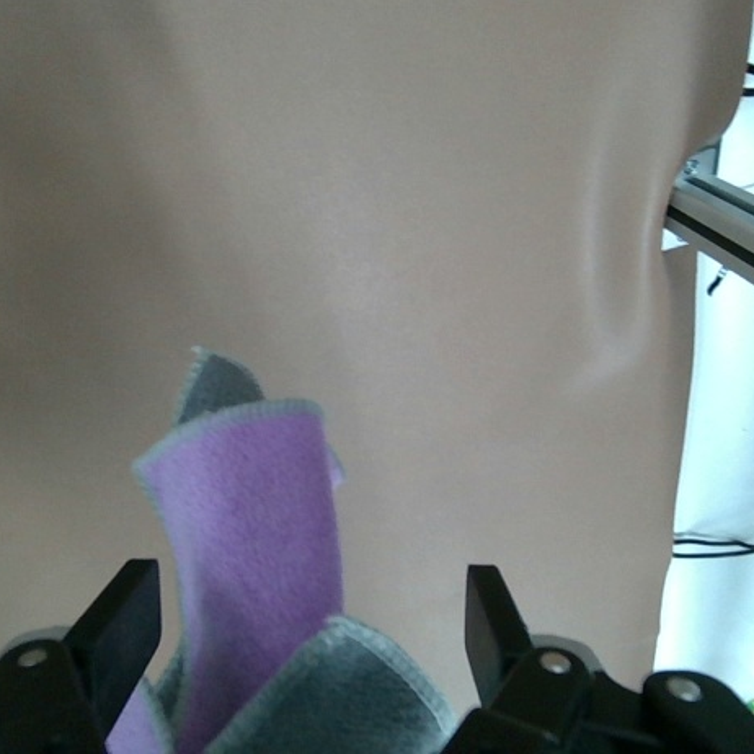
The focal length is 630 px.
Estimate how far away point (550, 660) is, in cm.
11.0
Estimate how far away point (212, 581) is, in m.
0.197
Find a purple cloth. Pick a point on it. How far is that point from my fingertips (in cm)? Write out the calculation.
Where the fingertips would meet: at (313, 608), depth: about 16.4 cm
Purple cloth: at (237, 483), depth: about 20.3 cm
Ahead = object depth - fingertip depth = 20.3 - 16.4 = 3.9 cm
Right of the fingertips: about -2.7 cm
Down from the fingertips: about -2.6 cm
Distance = sqrt(ahead^2 + right^2 + down^2) = sqrt(3.9^2 + (-2.7)^2 + (-2.6)^2) = 5.4 cm
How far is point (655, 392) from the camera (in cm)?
64.5
